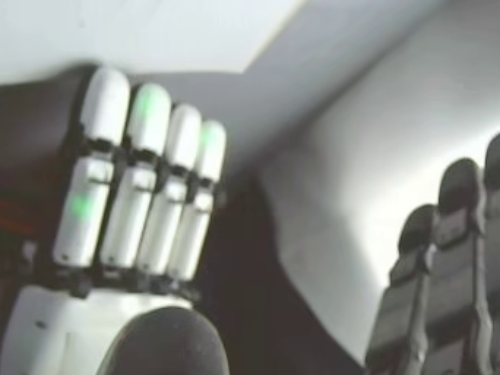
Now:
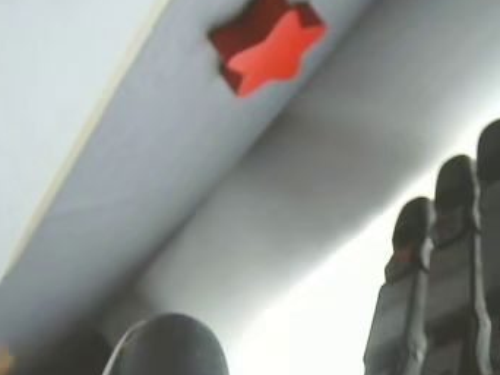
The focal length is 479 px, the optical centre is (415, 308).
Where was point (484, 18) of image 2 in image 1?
out of view
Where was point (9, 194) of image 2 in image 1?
out of view
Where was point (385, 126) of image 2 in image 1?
out of view
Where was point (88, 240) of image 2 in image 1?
[310, 53]
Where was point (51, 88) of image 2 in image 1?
out of view
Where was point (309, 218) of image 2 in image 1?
out of view
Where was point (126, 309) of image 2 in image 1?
[292, 155]
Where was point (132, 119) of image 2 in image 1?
out of view
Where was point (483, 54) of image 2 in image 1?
out of view
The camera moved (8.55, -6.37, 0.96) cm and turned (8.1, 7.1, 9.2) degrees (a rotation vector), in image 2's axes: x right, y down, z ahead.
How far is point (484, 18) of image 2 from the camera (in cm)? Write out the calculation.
Match in image 1: out of view, so can't triangulate
Depth ~ 28.8 cm
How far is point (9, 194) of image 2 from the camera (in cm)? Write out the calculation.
Match in image 1: out of view, so can't triangulate
Depth ~ 21.9 cm
